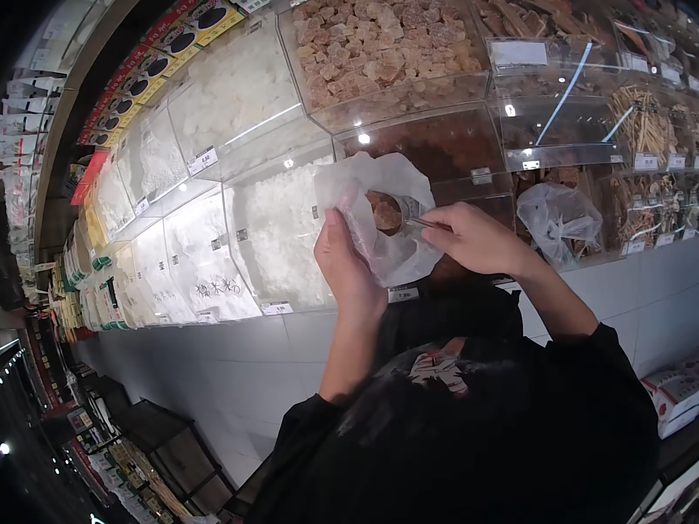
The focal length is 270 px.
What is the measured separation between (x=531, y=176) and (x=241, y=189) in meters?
0.797

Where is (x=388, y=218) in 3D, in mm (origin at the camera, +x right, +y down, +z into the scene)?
(55, -61, 376)

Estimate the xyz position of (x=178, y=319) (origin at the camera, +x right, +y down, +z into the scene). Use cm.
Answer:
(-66.0, 21.1, 87.0)

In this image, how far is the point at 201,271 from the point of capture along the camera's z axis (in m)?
0.782

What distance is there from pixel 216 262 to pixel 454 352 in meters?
0.701

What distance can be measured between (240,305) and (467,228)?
0.686m

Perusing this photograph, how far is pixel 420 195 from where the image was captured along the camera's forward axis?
0.350 metres

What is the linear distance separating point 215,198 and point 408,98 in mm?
567

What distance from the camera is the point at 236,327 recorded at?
1.963 metres

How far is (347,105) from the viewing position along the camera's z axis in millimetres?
440

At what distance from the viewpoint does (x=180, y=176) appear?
0.629m

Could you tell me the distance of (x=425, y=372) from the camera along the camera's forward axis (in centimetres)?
30.4

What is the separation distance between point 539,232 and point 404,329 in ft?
1.194

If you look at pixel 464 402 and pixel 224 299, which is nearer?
pixel 464 402

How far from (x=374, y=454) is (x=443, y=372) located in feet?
0.448

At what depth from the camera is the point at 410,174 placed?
0.356 meters

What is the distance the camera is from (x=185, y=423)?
2.454 metres

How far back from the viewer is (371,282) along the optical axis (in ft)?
0.923

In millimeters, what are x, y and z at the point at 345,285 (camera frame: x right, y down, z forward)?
(-4, 24, 282)
